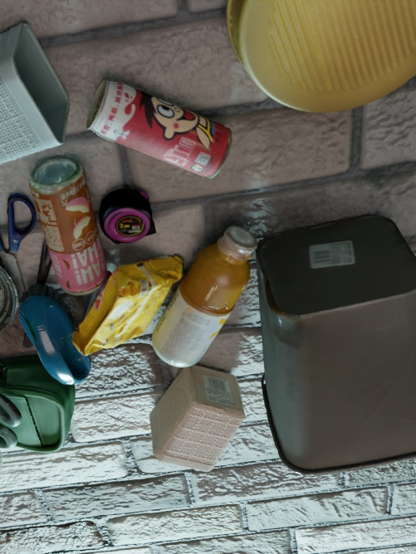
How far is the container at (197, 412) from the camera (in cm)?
100.4
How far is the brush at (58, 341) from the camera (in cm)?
89.2
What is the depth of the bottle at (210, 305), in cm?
87.2
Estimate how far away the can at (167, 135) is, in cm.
73.0
